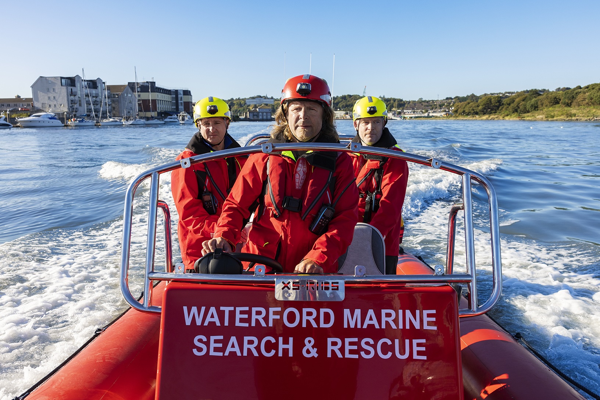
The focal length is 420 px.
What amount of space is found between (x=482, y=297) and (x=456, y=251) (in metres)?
1.39

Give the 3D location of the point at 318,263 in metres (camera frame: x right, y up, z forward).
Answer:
(0.08, -0.28, 1.87)

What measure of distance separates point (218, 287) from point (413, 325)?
2.48 feet

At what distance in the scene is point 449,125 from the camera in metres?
50.3

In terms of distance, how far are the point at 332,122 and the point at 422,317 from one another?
112cm

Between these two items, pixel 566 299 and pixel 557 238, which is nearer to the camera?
pixel 566 299

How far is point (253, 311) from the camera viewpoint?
5.21ft

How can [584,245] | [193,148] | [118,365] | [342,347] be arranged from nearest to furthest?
[342,347] → [118,365] → [193,148] → [584,245]

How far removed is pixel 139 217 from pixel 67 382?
5.44 m

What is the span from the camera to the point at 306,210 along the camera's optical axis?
80.8 inches

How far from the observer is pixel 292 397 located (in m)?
1.54

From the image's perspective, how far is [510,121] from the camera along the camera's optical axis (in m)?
68.8

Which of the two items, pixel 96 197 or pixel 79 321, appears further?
pixel 96 197

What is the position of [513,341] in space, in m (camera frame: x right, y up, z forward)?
(1.20, -0.79, 2.34)

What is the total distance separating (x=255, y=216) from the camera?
85.4 inches

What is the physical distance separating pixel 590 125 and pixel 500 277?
59.0 metres

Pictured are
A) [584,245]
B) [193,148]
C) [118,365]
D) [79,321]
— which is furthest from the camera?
[584,245]

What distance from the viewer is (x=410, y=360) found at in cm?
156

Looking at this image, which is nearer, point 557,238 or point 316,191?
point 316,191

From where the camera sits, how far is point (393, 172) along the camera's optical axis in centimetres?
323

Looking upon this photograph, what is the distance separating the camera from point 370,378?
154 cm

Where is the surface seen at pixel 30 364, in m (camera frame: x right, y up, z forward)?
(-1.93, -1.18, 2.98)

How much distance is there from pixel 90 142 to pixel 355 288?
32503 mm
